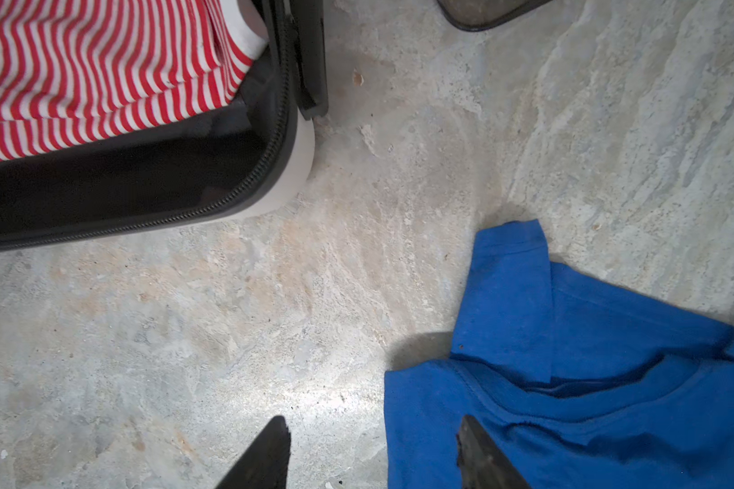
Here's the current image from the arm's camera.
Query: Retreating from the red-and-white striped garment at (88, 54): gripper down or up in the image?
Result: down
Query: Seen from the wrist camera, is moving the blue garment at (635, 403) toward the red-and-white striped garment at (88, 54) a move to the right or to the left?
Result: left
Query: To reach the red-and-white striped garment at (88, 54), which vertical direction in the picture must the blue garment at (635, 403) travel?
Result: up
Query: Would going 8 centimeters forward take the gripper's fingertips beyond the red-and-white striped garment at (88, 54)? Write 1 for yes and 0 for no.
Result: 0
